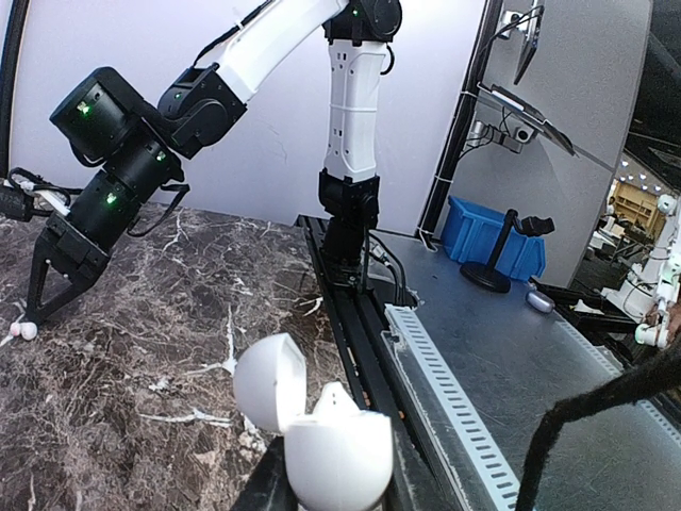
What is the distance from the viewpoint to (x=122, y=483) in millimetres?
174

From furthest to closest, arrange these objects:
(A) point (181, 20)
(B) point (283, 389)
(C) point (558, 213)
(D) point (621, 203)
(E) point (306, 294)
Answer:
(D) point (621, 203) > (C) point (558, 213) > (A) point (181, 20) > (E) point (306, 294) > (B) point (283, 389)

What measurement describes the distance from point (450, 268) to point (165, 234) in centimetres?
53.1

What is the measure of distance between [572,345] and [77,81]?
1073mm

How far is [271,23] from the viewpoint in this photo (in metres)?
0.306

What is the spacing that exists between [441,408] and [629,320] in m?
0.684

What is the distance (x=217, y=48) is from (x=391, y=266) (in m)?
0.413

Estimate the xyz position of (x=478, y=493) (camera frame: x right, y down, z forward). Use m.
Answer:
(0.116, 0.187, 0.231)

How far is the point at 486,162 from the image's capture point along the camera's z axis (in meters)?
0.974

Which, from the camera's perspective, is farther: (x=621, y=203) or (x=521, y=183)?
(x=621, y=203)

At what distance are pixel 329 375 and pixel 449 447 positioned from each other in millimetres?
132

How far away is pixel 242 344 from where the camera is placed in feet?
1.130

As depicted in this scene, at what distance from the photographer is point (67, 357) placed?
0.818 feet

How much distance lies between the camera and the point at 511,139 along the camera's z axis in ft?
2.619

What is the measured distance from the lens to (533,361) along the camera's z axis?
0.442m

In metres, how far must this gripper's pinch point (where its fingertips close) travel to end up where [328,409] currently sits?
0.028

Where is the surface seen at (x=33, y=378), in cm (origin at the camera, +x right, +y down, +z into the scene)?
(-23.9, 9.7, 21.3)

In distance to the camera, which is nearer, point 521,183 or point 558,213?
point 521,183

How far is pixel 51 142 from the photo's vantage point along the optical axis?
604mm

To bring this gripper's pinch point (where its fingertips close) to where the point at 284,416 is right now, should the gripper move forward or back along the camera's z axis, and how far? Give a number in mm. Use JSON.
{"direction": "back", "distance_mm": 17}

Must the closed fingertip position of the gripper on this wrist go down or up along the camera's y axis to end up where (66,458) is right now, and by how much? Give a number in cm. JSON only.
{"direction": "down", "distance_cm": 7.9}

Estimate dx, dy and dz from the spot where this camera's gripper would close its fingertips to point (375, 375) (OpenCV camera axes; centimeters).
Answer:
(4.2, 6.5, 26.2)

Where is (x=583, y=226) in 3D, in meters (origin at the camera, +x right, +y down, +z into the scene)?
(0.974, -0.120, 1.177)

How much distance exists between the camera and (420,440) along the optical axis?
0.921ft

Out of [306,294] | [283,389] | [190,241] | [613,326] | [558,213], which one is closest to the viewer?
[283,389]

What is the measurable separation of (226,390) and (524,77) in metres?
1.104

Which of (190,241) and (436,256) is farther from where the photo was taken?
(436,256)
